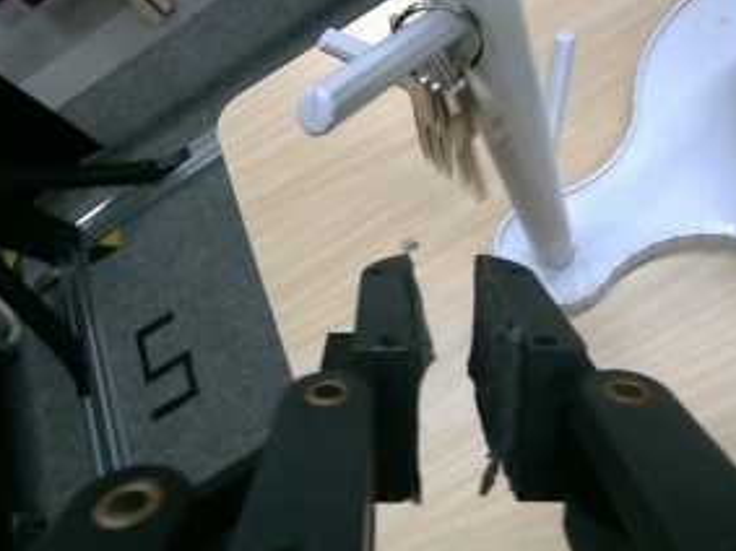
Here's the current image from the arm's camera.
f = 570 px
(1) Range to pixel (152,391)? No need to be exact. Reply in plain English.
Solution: Around 1163 mm.
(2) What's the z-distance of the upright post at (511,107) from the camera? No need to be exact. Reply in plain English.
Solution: Around 150 mm.
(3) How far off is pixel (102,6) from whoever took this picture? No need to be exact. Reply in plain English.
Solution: About 1673 mm from the camera.
